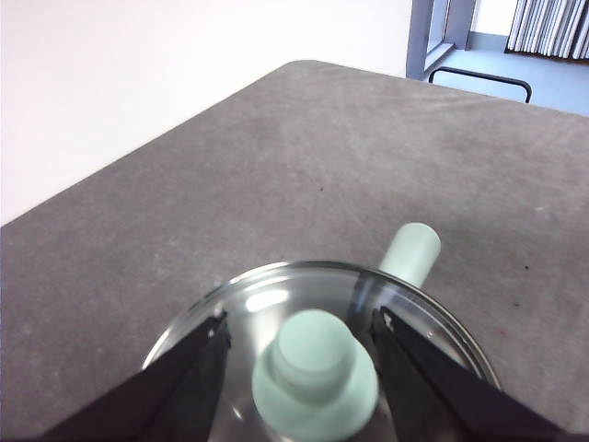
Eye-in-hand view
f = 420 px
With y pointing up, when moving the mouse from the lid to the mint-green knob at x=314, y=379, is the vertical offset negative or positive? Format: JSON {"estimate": "negative"}
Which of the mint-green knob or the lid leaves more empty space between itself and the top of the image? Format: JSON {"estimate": "the mint-green knob"}
